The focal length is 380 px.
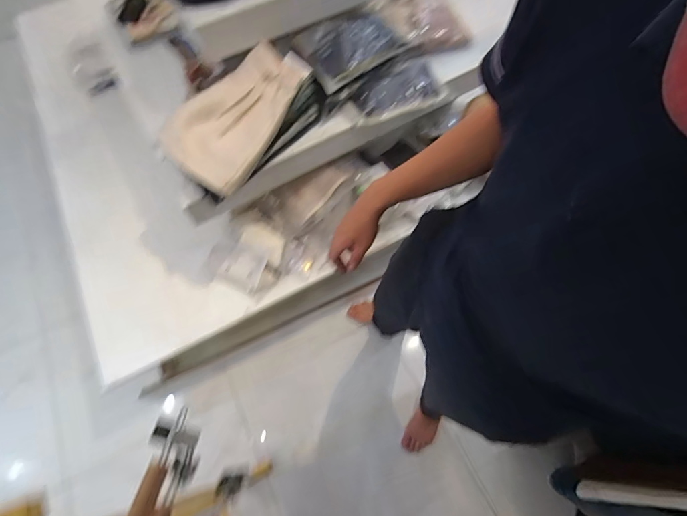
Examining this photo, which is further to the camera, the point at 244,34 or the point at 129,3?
the point at 129,3

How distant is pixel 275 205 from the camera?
1.300m

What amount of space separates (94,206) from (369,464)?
148.6cm

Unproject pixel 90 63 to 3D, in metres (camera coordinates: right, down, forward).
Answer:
(-1.059, -0.816, 1.601)

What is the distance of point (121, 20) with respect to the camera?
1387 millimetres

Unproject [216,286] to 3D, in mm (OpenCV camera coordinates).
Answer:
(-403, 90, 1218)

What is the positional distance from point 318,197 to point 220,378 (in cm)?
71.4

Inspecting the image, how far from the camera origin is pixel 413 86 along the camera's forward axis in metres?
1.168

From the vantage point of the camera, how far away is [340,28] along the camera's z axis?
3.609 ft

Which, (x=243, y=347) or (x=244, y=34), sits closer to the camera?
(x=244, y=34)

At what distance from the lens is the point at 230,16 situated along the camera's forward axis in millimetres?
938

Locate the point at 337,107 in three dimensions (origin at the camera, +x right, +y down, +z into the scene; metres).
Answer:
(-0.019, -0.451, 1.143)

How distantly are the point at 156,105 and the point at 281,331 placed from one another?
2.892 ft

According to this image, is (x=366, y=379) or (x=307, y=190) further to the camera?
(x=366, y=379)

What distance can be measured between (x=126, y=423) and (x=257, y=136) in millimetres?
1017

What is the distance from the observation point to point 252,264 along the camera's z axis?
1.227 m

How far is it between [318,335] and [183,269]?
0.533 metres

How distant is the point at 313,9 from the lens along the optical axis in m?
1.032

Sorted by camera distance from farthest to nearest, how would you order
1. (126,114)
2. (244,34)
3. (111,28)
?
1. (126,114)
2. (111,28)
3. (244,34)

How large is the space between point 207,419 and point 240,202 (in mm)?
732

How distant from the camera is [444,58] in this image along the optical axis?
1215 mm

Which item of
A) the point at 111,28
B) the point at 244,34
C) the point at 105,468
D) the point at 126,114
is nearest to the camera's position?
the point at 244,34

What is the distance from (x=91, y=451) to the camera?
124.1cm
